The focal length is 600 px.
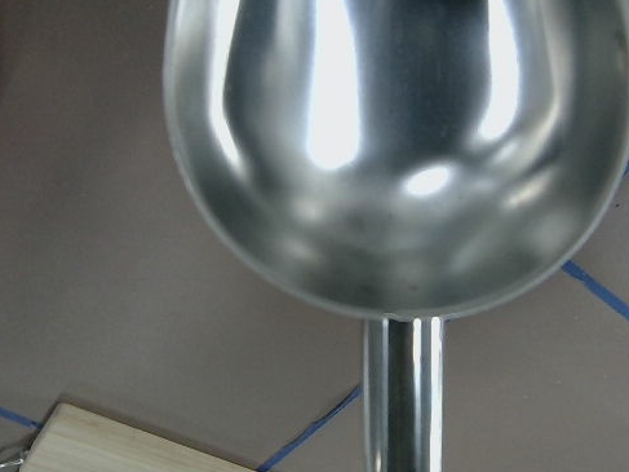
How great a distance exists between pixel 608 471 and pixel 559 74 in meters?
0.59

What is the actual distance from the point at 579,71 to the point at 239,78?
79 mm

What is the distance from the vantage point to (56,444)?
518 mm

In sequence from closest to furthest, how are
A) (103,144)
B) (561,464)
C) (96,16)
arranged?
(96,16) → (103,144) → (561,464)

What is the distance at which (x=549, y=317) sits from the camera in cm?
47.4

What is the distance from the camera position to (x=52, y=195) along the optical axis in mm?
401

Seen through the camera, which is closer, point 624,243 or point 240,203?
point 240,203

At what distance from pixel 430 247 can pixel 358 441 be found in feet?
1.53

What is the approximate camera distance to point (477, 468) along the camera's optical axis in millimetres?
586

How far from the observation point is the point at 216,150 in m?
0.14

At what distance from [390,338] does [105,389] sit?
1.459 feet

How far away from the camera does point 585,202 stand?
5.35 inches

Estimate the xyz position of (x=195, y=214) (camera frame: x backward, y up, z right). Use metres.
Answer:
(-0.411, 0.015, -0.081)

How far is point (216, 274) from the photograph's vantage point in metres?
0.44

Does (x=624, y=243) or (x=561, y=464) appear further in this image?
(x=561, y=464)

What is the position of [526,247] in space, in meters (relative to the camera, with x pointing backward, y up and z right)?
(-0.133, -0.003, 0.048)

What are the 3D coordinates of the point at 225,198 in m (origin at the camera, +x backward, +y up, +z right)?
(-0.138, 0.009, -0.020)

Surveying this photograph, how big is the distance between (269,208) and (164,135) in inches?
10.28

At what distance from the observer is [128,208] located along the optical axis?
16.04 inches

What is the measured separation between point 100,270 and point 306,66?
34.4cm

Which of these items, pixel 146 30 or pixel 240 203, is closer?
pixel 240 203

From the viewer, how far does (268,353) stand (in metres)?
0.49

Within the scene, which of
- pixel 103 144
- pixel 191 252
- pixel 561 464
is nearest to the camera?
pixel 103 144
